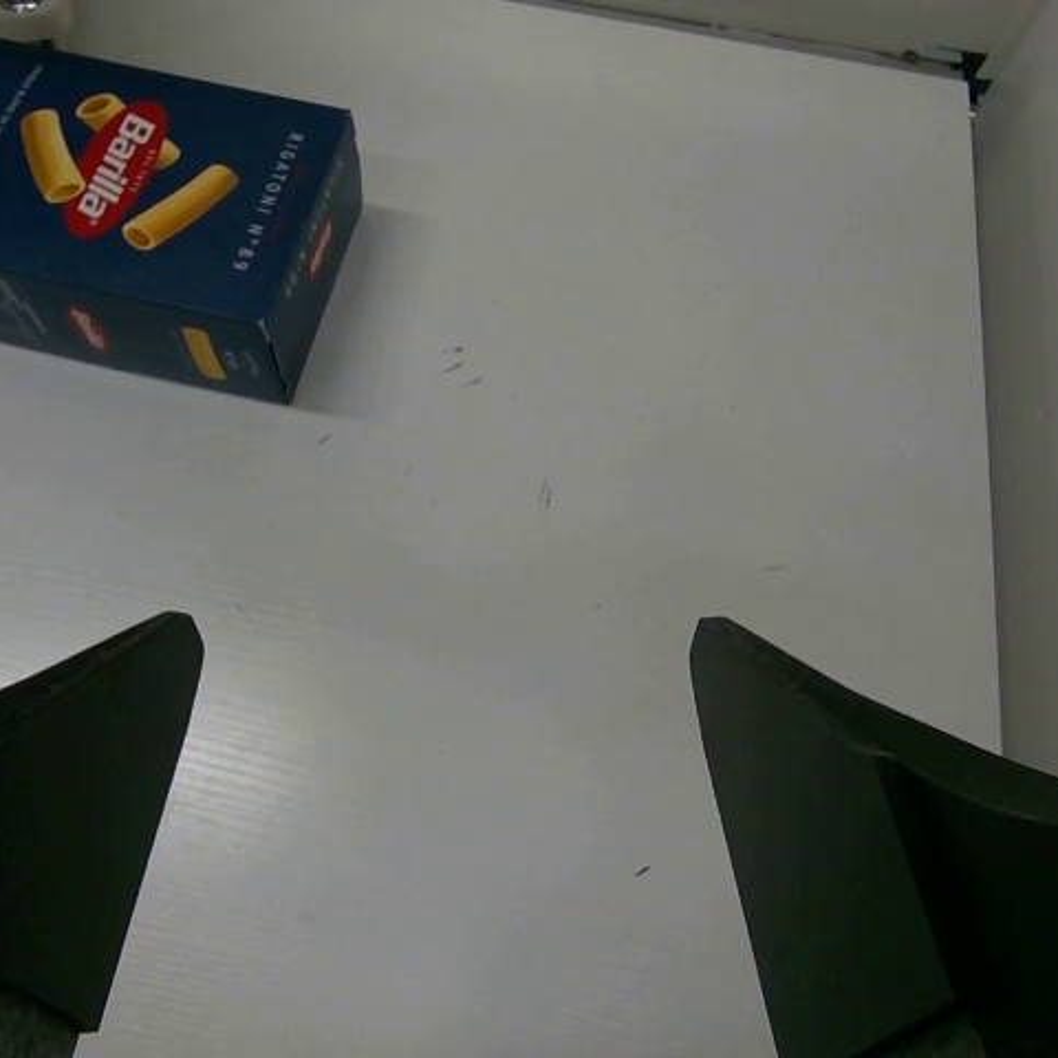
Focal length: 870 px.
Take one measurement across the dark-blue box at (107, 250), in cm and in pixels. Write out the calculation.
Actual size ≈ 15.0 cm
Endpoints: (85, 359), (145, 72)
Apparent size = sqrt((145 - 85)^2 + (359 - 72)^2) = 293 px
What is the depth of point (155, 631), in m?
0.132
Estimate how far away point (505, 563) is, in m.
0.427
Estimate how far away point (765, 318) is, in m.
0.489
